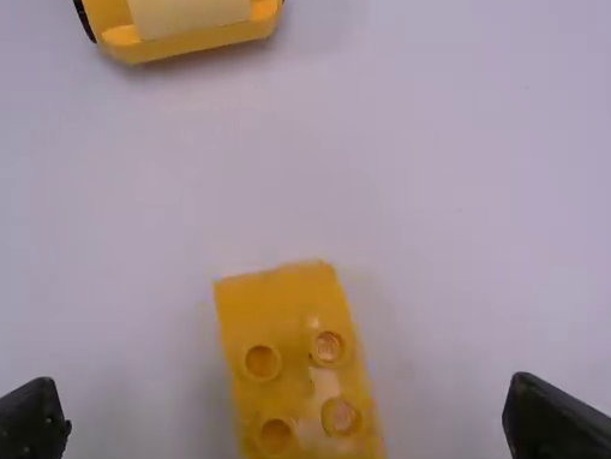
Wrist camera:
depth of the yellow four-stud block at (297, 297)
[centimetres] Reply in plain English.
Close to 11.2 cm.
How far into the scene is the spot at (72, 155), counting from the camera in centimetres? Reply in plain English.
13.7 cm, roughly.
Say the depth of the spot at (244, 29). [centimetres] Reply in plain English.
Maybe 13.5 cm.
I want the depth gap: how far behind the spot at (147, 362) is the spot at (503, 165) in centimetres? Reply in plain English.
The spot at (503, 165) is 2.8 cm farther back.
